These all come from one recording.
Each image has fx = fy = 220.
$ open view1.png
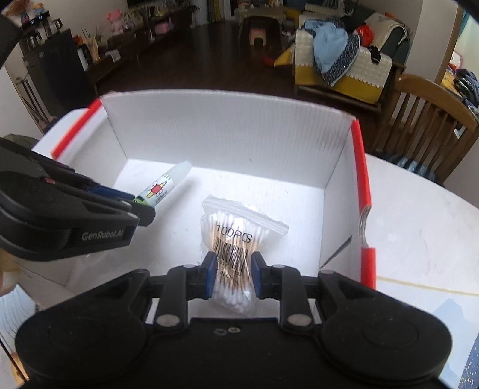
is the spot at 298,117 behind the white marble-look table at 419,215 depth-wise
No.
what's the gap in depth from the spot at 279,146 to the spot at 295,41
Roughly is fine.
Roughly 96 centimeters farther from the camera.
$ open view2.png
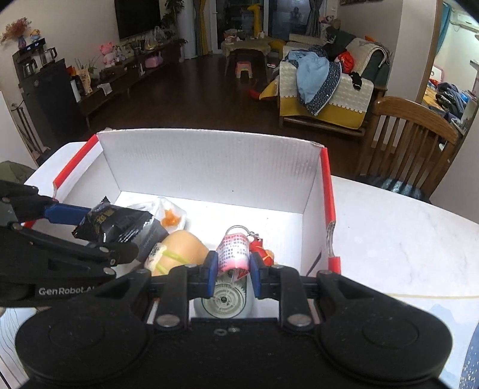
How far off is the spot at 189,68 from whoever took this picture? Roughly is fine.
Maybe 319 centimeters.
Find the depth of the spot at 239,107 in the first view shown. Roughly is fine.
20 centimeters or so.
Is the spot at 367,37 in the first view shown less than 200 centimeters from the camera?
Yes.
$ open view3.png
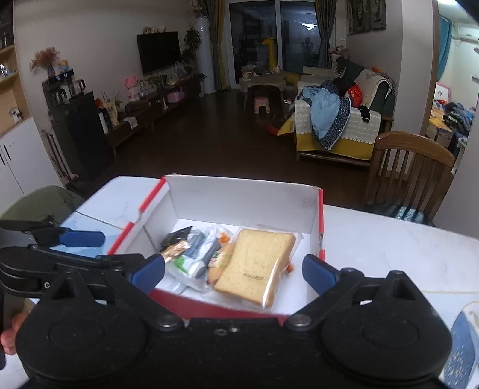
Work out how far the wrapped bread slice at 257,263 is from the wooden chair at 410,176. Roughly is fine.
It's about 95 centimeters.
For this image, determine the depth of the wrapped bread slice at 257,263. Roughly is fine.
Looks like 28 centimeters.
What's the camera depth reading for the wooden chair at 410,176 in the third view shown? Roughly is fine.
79 centimeters, roughly.
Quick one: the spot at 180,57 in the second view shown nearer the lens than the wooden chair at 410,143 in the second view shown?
No.
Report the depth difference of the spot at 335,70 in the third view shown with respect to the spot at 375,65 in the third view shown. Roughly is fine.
by 95 centimeters
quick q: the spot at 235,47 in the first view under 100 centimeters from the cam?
No.
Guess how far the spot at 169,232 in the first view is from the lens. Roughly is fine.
The depth is 24 centimeters.
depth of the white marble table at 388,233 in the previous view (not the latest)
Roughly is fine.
About 26 centimeters.
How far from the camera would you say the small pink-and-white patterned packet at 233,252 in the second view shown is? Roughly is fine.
That's 14 centimeters.
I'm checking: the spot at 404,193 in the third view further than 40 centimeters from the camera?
Yes.
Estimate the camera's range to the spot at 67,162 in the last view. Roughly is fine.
The depth is 197 centimeters.
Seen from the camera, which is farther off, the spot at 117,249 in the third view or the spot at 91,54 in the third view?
I think the spot at 91,54 in the third view.
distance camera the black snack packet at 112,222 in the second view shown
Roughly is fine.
The camera is 16 centimeters from the black snack packet at 112,222 in the second view shown.
